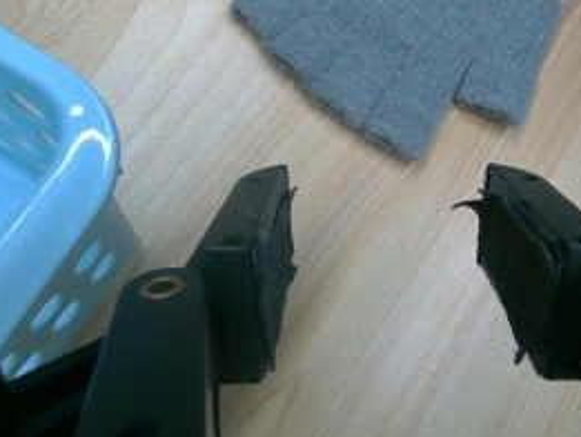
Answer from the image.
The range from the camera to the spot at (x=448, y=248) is 17 centimetres.
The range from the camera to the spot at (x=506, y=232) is 9 centimetres.
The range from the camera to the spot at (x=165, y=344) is 6 centimetres.
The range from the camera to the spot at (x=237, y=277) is 8 centimetres.
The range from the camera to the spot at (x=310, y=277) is 16 centimetres.
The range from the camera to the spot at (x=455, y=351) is 16 centimetres.
